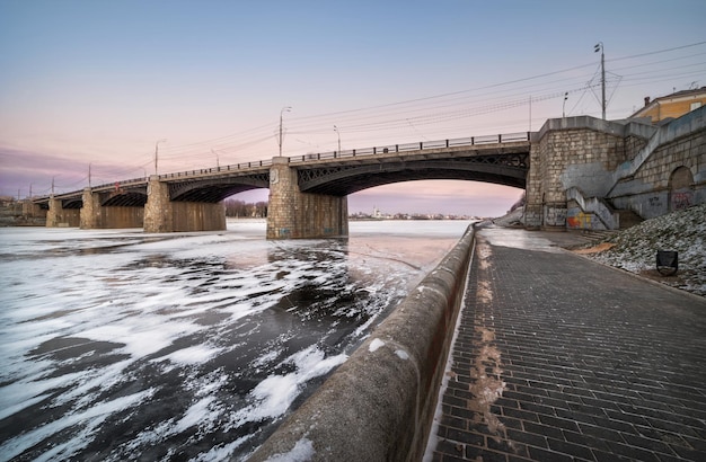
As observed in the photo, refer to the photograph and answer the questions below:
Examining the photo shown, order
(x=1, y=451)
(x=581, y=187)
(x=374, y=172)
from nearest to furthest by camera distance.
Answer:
(x=1, y=451) → (x=581, y=187) → (x=374, y=172)

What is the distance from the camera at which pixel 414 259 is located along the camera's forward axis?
679 inches

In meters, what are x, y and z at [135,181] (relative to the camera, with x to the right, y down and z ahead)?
(-37.41, -8.45, 50.38)

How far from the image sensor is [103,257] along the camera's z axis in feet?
57.2

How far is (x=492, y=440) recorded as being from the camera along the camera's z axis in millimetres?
2256

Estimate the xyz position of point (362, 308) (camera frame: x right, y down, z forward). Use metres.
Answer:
(0.25, 1.98, 7.48)

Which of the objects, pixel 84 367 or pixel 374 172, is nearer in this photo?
pixel 84 367

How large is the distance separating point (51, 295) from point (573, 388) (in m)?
12.4

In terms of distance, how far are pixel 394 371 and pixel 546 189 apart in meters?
27.6

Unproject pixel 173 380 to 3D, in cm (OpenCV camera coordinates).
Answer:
(-251, 208, 407)

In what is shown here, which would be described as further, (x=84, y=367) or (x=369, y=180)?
(x=369, y=180)

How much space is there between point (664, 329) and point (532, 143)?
24.7 meters

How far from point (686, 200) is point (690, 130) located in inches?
125

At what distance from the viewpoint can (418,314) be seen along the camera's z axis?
267cm

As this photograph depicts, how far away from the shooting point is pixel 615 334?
424 centimetres

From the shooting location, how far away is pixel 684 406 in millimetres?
2600

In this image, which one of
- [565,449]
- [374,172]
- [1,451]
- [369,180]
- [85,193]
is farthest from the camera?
[85,193]

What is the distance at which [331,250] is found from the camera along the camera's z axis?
2175 centimetres

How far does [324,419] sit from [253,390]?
313 cm

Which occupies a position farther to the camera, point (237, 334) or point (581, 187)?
point (581, 187)

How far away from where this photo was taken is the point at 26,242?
28922 mm

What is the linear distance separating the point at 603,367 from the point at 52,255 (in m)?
26.9

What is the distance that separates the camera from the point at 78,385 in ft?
12.9
